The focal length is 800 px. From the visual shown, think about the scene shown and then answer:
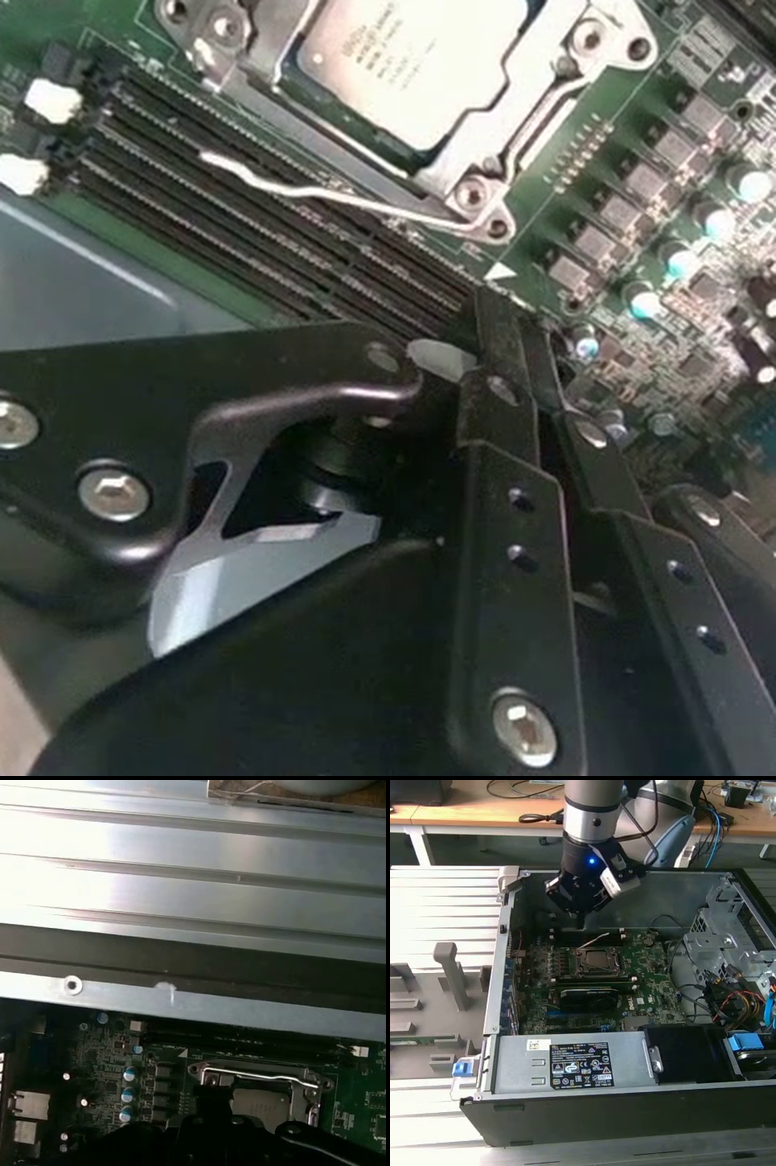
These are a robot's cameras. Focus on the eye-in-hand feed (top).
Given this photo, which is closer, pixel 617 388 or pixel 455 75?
pixel 455 75

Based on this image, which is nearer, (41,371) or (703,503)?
(41,371)

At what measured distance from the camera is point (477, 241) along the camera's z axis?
0.22m

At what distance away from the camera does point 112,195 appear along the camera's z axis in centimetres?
21.1

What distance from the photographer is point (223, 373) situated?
93 millimetres

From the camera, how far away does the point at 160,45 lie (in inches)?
7.65

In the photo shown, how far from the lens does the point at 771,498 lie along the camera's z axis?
237 mm

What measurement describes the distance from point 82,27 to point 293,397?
0.471ft

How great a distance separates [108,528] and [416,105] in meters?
0.15

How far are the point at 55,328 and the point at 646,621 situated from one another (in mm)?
155

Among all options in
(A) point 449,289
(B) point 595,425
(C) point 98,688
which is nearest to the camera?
(C) point 98,688

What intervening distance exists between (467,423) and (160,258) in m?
0.14

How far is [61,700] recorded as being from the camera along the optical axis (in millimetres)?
64

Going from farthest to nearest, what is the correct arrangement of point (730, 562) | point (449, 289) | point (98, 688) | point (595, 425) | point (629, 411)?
point (629, 411)
point (449, 289)
point (595, 425)
point (730, 562)
point (98, 688)

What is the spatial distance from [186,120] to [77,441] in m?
0.15

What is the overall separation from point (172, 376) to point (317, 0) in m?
0.13

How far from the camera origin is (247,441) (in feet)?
0.31

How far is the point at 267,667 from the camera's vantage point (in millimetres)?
67

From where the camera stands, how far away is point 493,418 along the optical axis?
11.2cm

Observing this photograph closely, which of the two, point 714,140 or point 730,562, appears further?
point 714,140

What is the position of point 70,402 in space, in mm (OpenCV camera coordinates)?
(-30, 1, 79)

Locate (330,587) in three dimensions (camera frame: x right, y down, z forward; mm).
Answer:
(-5, 19, 78)

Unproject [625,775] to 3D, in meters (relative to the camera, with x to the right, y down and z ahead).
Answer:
(0.021, 0.034, 0.069)
